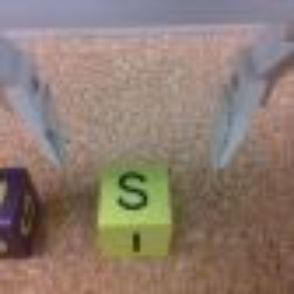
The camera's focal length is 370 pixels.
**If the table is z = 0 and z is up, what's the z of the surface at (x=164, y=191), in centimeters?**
3.5 cm

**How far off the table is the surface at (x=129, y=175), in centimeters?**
3.5 cm

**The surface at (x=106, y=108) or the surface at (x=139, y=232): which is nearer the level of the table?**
the surface at (x=106, y=108)

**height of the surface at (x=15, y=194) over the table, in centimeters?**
3.5 cm

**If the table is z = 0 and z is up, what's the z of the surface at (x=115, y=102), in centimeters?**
0.0 cm

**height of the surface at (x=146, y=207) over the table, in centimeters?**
3.4 cm

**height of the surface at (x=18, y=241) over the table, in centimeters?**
1.9 cm

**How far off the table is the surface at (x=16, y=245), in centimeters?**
1.6 cm

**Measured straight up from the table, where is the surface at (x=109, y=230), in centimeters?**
3.0 cm

